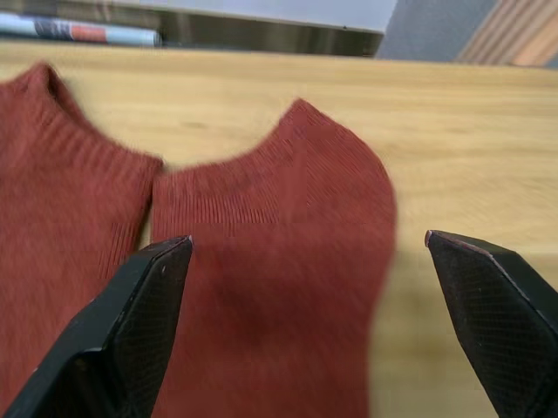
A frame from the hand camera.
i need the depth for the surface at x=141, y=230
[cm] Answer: 14cm
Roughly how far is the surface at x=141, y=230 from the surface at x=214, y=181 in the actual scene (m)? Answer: 0.04m
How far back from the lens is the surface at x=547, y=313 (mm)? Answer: 61mm
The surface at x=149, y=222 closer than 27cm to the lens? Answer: yes
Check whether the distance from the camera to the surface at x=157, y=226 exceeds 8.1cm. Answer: yes
